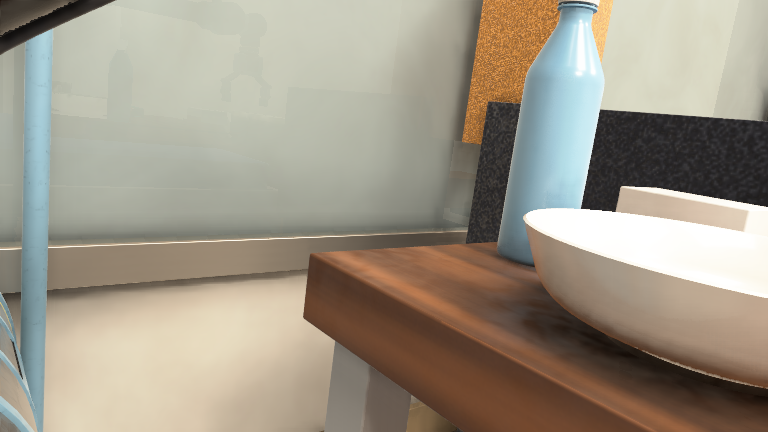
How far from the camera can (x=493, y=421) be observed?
26.0 cm

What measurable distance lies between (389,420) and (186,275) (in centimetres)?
70.8

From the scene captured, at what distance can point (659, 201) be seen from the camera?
58.4 centimetres

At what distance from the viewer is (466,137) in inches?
51.90

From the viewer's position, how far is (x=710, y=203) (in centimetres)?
54.7

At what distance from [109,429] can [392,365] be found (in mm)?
913

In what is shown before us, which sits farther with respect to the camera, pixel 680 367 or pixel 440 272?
pixel 440 272

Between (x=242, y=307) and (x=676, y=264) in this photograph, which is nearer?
(x=676, y=264)

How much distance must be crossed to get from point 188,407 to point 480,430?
3.222 ft

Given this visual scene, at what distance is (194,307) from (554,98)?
86.1 centimetres

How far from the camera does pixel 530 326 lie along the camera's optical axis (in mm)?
296

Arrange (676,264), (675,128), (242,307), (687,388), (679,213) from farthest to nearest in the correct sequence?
(242,307) > (675,128) > (679,213) > (676,264) > (687,388)

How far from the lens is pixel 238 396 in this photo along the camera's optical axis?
1166 mm

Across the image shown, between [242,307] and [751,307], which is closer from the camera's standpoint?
[751,307]

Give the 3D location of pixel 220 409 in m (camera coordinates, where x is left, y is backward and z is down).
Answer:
(0.342, -1.146, 0.404)

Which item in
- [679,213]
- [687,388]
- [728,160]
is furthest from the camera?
[728,160]

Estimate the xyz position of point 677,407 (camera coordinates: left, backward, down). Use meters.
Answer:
(-0.119, -0.223, 0.078)

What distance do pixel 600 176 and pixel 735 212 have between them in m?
0.509

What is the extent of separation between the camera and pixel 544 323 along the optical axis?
304 millimetres

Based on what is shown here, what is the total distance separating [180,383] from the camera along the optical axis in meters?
1.078

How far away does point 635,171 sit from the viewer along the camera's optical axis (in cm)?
97.7

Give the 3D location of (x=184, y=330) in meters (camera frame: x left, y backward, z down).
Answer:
(0.385, -1.059, 0.221)

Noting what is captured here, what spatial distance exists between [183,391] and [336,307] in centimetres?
85.8
